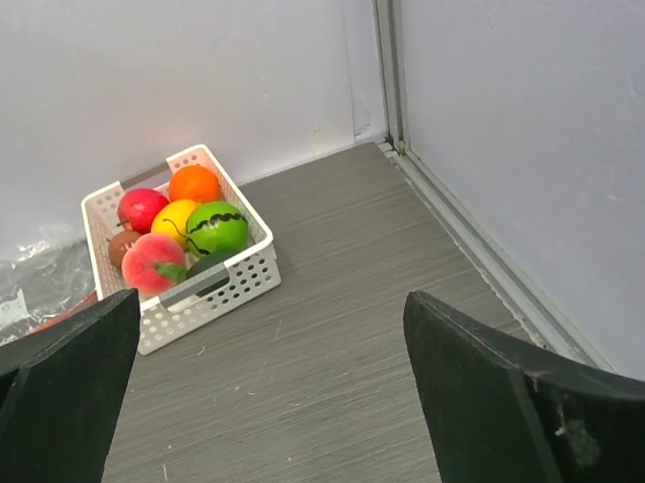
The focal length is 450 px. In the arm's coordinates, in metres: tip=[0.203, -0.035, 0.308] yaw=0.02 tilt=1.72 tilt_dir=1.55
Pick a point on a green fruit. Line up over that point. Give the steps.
Green fruit: at (217, 224)
Where the gripper would land: below the picture
Error right in the picture ≈ -0.134 m
Error up in the picture ≈ 0.348 m
Picture right, in the arm's axes = (cos(yaw), sin(yaw)) = (cos(0.02), sin(0.02)) = (1.000, 0.020)
Picture up, in the arm's axes = (-sin(yaw), cos(yaw)) = (-0.020, 1.000)
Move = error right × picture right + error up × picture up = -0.134 × (1.000, 0.020) + 0.348 × (-0.020, 1.000) = (-0.141, 0.345) m
New position = tip + move = (0.203, -0.035) + (-0.141, 0.345) = (0.062, 0.310) m
Length of the move = √((-0.141)² + 0.345²) = 0.373 m
Already lined up (within 0.02 m)? 0.373 ≥ 0.02, so no
